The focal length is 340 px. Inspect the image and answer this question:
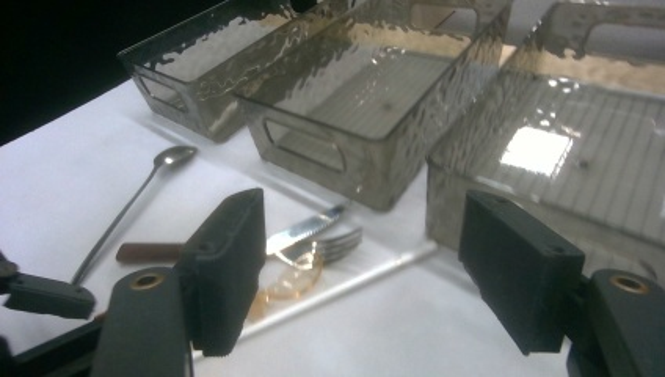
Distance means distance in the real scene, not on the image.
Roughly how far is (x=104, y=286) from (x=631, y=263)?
34.1 centimetres

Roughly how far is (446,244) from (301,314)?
11.2cm

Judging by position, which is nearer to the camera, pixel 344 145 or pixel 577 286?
pixel 577 286

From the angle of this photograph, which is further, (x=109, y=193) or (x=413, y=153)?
(x=109, y=193)

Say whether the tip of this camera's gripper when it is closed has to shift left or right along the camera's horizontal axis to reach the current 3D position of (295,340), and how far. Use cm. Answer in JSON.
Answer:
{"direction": "left", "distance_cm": 3.2}

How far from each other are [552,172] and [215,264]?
11.66 inches

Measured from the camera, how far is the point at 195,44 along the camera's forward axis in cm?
46.2

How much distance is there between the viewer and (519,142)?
307 millimetres

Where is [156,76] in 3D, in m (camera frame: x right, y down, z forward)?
(-0.183, -0.117, 0.352)

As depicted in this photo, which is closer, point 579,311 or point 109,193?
point 579,311

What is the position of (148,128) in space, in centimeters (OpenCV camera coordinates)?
(-22.8, -7.5, 42.1)

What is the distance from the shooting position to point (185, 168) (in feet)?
1.16

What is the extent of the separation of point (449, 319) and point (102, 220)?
12.36 inches

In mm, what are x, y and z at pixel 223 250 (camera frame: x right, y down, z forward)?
(-21, 12, 67)

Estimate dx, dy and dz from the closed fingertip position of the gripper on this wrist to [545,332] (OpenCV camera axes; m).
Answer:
(0.035, 0.023, -0.043)

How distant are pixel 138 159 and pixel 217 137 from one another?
0.307ft

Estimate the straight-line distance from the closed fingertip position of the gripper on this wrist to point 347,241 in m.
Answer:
0.15

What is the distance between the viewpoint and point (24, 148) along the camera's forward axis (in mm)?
429

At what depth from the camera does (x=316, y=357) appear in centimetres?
20.9

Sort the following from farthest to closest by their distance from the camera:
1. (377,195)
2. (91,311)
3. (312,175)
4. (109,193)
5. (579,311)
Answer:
(109,193) → (312,175) → (377,195) → (91,311) → (579,311)

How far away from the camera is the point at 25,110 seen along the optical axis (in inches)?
33.88

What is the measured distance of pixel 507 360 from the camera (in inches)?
7.54

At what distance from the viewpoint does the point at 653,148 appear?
27.9 centimetres

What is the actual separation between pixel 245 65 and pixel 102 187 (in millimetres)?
197

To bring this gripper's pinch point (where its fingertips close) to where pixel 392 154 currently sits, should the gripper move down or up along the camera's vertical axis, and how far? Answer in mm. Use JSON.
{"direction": "up", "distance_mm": 30}

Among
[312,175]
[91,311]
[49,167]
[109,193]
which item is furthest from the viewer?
[49,167]

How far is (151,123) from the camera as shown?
1.402 ft
